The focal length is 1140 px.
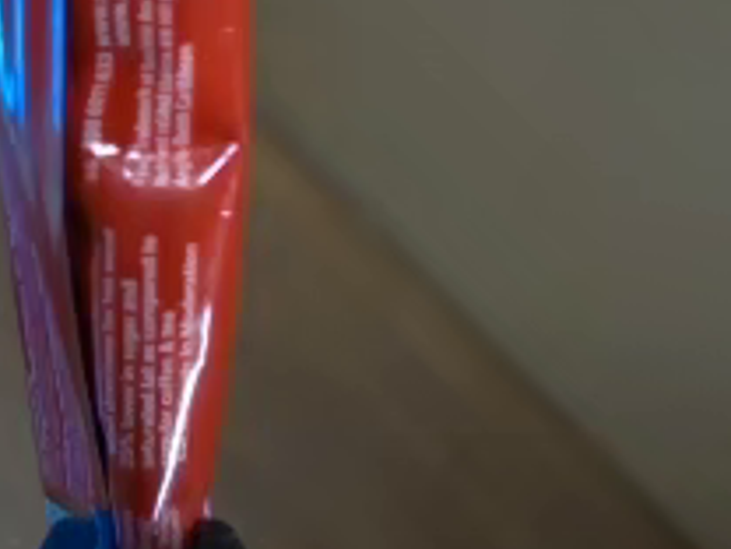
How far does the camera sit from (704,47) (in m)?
0.280

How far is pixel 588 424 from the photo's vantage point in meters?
0.546

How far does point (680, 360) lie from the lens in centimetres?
45.5

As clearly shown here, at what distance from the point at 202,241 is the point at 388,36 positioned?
0.752 ft

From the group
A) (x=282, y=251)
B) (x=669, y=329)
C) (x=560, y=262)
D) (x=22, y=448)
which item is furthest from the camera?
(x=669, y=329)

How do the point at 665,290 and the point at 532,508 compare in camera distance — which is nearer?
the point at 665,290

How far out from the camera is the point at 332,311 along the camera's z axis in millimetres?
374

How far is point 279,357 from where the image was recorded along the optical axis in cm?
34.8

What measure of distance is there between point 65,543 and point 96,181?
27 millimetres

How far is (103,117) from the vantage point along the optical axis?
7.7cm

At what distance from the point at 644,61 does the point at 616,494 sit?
13.19 inches

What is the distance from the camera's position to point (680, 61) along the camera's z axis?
286 mm

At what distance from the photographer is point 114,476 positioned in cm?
8.1

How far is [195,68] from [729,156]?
0.266 m

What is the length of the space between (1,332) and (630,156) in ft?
0.588

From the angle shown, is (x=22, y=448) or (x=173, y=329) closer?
(x=173, y=329)

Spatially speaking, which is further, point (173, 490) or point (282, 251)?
point (282, 251)

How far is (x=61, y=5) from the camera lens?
76 mm

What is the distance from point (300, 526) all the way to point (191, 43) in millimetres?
292

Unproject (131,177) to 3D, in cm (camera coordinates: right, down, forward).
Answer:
(-1.6, -0.7, 7.8)

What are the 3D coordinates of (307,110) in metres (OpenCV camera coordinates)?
(-0.018, -0.049, 0.344)

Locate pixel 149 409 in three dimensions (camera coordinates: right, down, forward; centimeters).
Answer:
(-1.5, 1.0, 8.1)

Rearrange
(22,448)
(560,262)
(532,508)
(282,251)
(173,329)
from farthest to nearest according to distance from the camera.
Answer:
(532,508), (560,262), (282,251), (22,448), (173,329)
